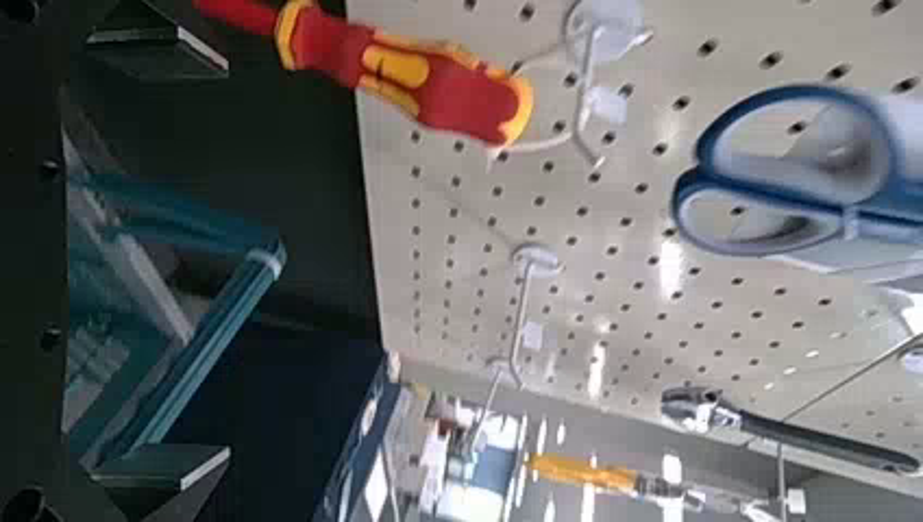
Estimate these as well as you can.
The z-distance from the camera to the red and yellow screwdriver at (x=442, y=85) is 17 centimetres.
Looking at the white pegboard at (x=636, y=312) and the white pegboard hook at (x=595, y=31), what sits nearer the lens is the white pegboard hook.
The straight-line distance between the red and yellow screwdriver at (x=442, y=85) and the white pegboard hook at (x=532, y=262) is 20 centimetres.
